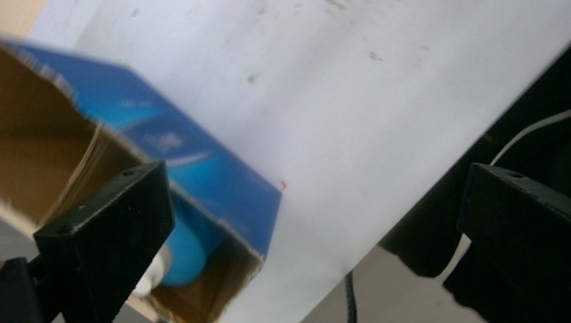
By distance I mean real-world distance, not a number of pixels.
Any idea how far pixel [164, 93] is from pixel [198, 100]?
4.3 centimeters
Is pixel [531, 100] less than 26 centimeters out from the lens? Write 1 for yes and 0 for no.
0
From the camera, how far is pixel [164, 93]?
35.6 centimeters
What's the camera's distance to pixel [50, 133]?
30.4 centimeters
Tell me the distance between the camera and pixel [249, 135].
36.0 centimeters
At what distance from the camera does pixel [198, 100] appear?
35.5 centimeters
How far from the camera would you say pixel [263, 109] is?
35.3 centimeters
